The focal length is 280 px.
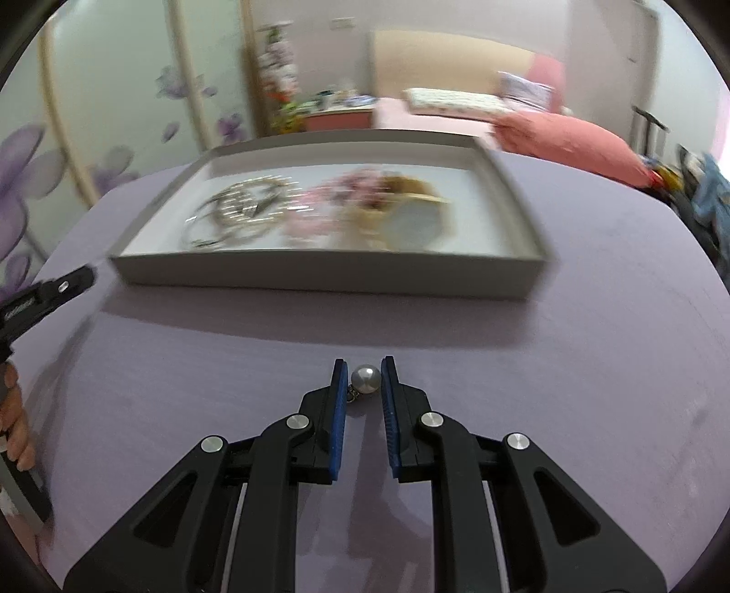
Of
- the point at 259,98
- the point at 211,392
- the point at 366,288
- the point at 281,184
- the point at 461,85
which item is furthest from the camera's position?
the point at 259,98

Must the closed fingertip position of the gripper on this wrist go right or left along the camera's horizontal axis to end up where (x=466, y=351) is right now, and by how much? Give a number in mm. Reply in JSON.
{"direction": "right", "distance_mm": 52}

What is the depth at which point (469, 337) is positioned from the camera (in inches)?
5.61

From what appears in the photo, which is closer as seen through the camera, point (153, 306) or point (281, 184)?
point (153, 306)

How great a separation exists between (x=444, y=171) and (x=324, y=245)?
164 mm

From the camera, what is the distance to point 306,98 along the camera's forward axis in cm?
172.0

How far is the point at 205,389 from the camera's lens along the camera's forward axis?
128 millimetres

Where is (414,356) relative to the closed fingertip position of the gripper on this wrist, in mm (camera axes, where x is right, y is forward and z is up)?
(24, 9, 6)

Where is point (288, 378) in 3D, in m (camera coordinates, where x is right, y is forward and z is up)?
(-0.038, 0.133, -0.041)

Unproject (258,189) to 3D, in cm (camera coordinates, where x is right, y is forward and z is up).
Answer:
(-10.8, 26.0, 10.9)

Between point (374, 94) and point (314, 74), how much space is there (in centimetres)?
48.5

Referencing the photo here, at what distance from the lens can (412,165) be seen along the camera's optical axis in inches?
10.82

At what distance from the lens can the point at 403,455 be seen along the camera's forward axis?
0.065 meters

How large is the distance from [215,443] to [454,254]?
12.6 centimetres

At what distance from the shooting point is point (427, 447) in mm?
68

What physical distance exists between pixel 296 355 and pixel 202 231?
0.165 metres

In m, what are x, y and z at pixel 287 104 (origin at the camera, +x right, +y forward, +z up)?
(-0.551, 1.613, 1.369)

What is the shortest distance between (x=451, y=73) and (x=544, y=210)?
1985mm

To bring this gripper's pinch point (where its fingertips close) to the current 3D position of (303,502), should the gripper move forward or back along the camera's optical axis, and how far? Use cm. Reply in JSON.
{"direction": "back", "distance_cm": 3.6}

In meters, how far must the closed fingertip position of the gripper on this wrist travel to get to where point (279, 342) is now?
0.052

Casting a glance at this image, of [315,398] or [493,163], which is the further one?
[493,163]

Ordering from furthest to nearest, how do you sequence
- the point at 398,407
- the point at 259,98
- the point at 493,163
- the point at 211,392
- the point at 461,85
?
the point at 259,98 > the point at 461,85 > the point at 493,163 > the point at 211,392 > the point at 398,407

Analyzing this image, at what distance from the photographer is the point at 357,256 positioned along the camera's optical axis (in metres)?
0.140

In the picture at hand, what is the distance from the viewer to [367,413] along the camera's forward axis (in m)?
0.120

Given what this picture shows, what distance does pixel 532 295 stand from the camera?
158 mm

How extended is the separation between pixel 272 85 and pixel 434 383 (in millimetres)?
2156
